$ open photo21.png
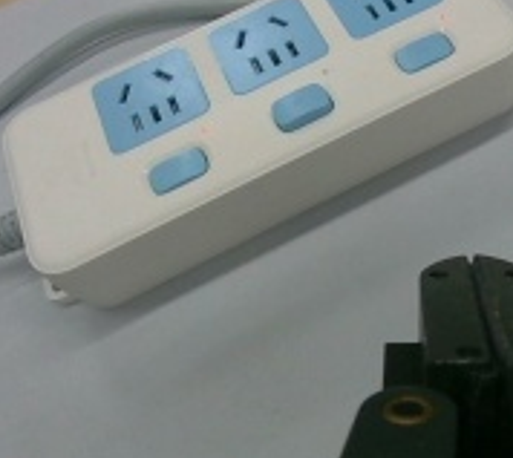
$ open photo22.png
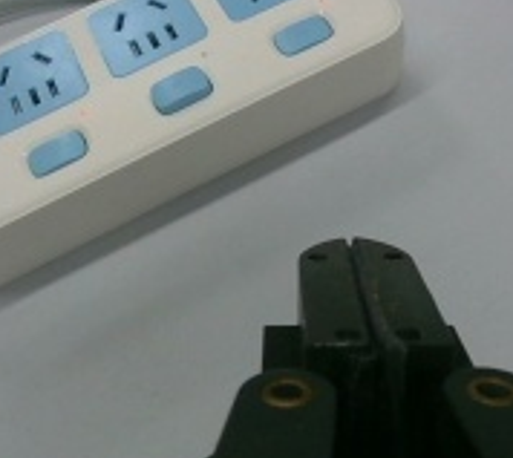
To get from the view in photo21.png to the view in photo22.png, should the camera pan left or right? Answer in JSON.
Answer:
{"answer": "right"}
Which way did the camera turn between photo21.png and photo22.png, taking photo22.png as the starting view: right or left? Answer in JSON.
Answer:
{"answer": "left"}
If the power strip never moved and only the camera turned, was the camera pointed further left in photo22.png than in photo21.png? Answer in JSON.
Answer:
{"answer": "no"}
